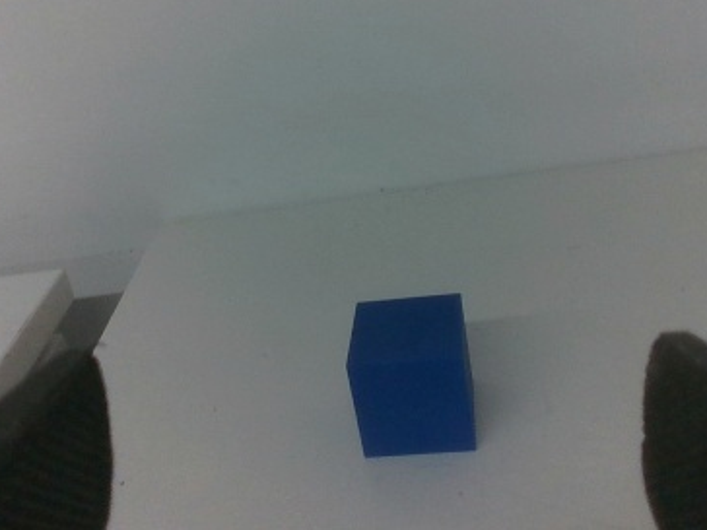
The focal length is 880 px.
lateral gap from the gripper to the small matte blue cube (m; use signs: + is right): 0.02
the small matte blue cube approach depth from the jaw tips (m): 0.22
